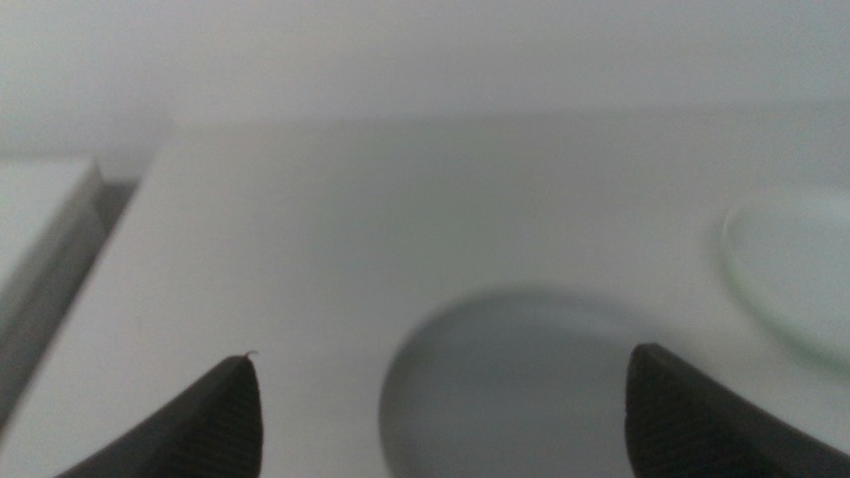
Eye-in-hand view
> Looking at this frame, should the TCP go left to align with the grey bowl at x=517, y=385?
no
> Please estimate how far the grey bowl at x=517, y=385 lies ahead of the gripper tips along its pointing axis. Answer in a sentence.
That'd be 18.2 cm.
